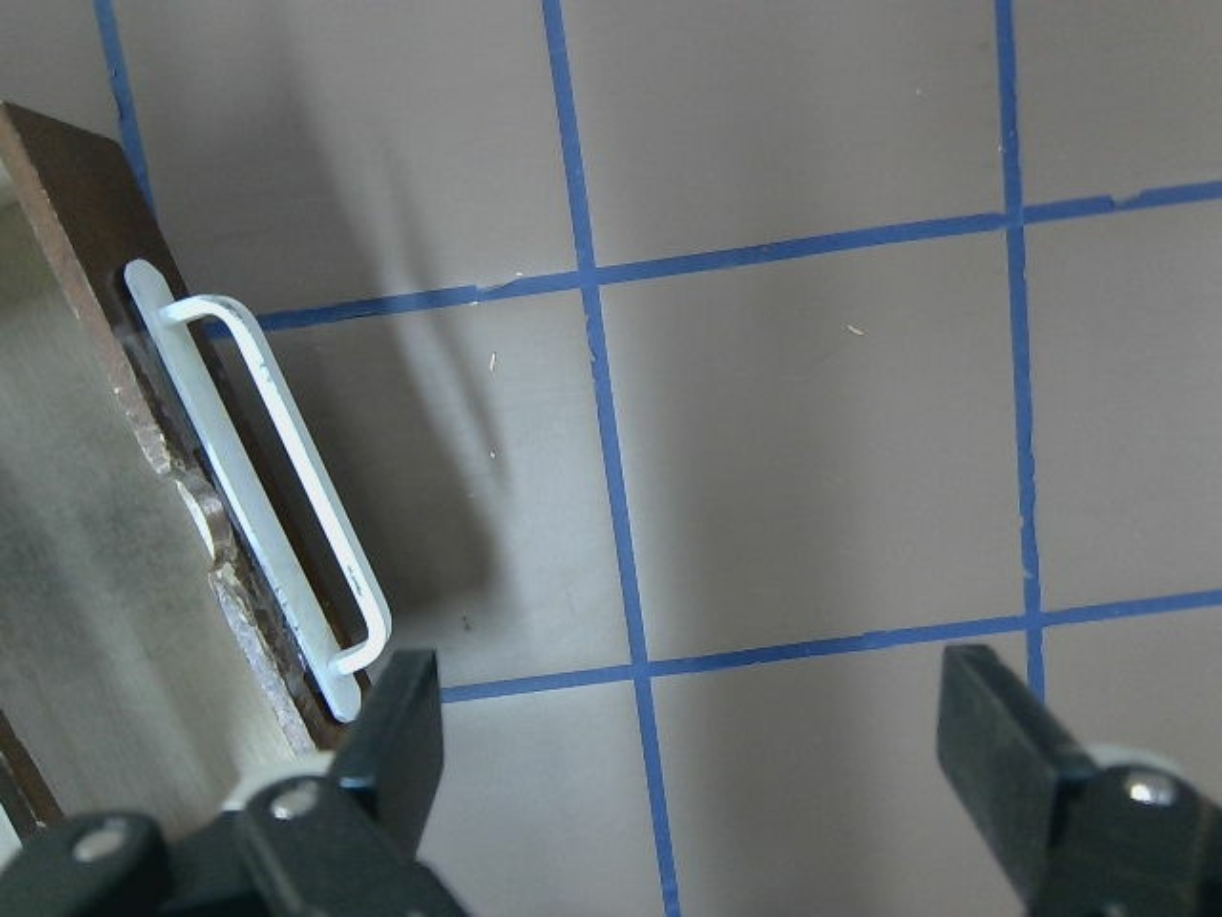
<question>Please tell me the depth of the long white bar handle located at (167,316) as seen from the camera. I need it in centimetres. Round it.</question>
<answer>35cm</answer>
<question>How long is the long white bar handle located at (167,316) from one end to the other? I need it in centimetres. Round it.</question>
<answer>16cm</answer>
<question>The long white bar handle located at (167,316): how wide? I need it in centimetres. Round it.</question>
<answer>4cm</answer>
